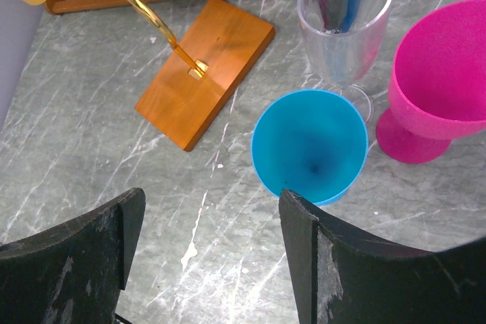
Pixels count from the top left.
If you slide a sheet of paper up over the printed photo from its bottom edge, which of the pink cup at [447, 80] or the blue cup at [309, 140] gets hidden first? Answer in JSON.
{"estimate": "the blue cup"}

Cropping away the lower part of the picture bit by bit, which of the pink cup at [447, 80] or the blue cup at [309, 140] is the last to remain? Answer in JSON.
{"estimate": "the pink cup"}

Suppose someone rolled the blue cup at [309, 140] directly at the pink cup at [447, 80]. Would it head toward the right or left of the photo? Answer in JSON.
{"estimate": "right"}

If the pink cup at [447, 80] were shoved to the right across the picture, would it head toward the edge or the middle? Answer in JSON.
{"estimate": "the edge"}

